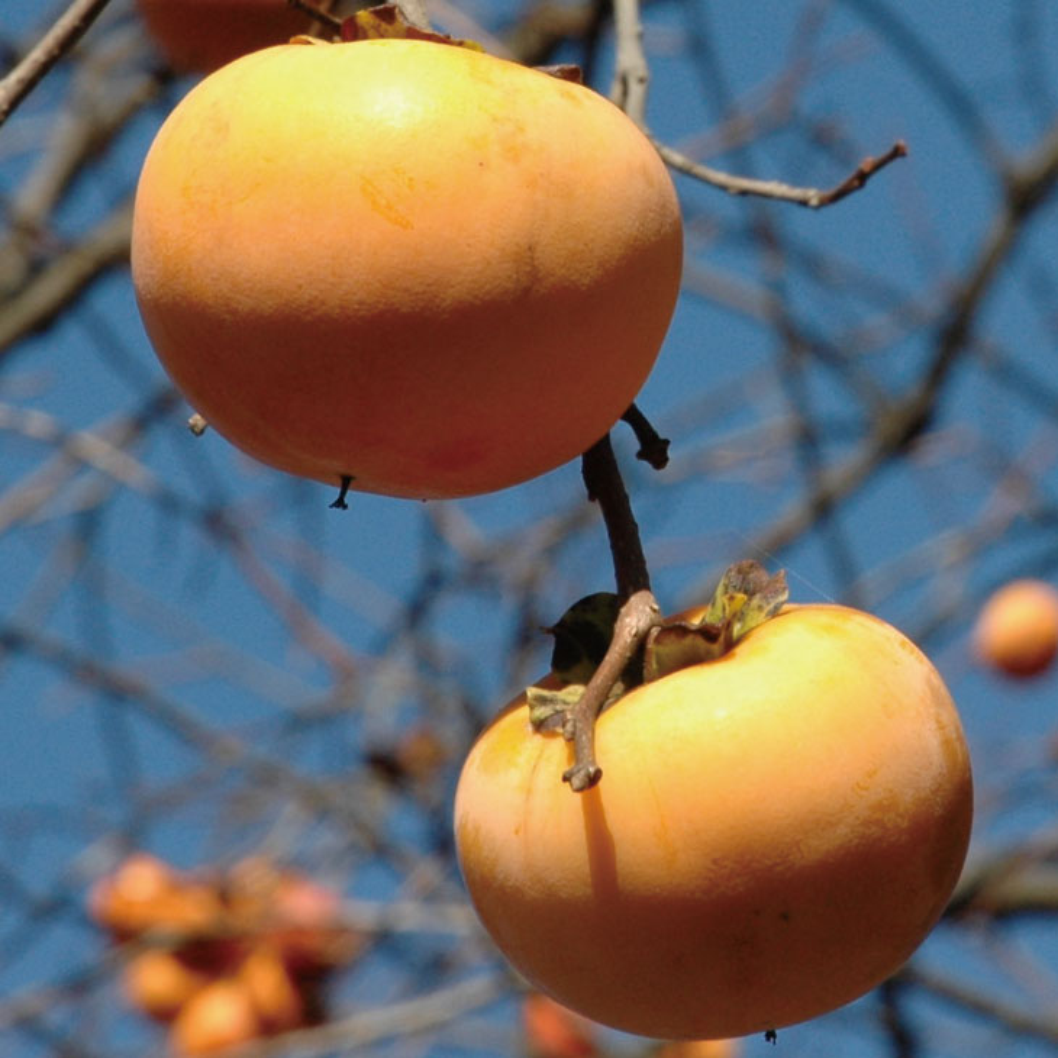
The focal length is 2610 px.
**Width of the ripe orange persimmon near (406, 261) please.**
7.6 centimeters

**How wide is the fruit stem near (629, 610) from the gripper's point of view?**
0.6 centimeters

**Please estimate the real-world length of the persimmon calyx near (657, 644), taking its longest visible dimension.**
4.2 centimeters

